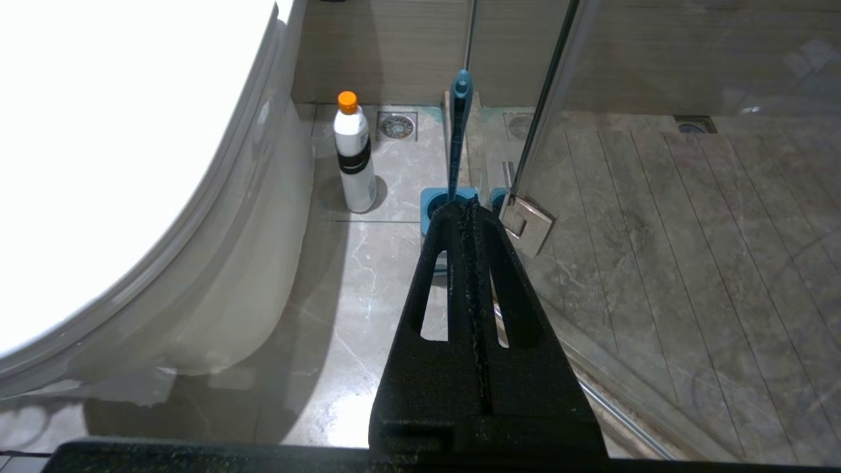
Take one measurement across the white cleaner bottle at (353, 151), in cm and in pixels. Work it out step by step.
Physical size ≈ 5.6 cm
Endpoints: (337, 154), (370, 149)
Size in the image = √((370 − 337)² + (154 − 149)²) = 33 px
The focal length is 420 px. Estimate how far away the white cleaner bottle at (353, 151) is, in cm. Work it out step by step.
Distance from the camera = focal length × physical size / size in the image = 420 × 5.6 / 33 = 71.3 cm
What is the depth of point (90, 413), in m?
0.664
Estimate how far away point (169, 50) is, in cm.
48.8
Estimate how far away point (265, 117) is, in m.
0.486
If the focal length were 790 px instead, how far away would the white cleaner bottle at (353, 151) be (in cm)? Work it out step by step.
Distance from the camera = focal length × physical size / size in the image = 790 × 5.6 / 33 = 134.1 cm
